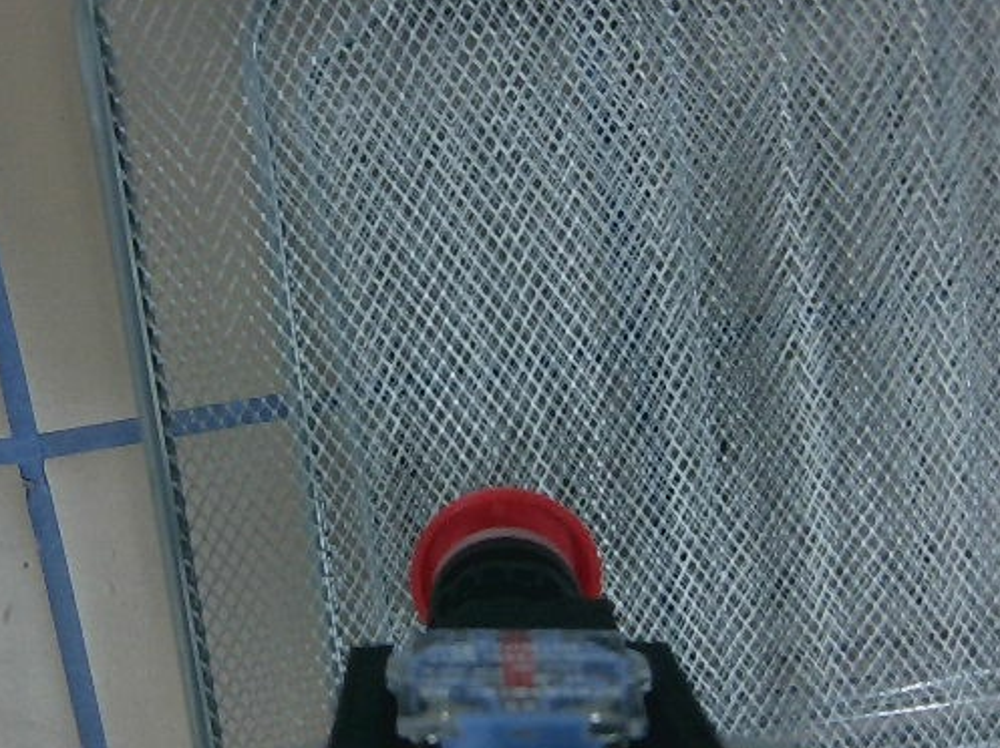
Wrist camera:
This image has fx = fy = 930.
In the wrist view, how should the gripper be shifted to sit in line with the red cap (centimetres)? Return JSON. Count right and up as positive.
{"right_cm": 0.0, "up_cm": 2.4}
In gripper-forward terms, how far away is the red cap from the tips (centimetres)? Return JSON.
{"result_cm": 4.0}
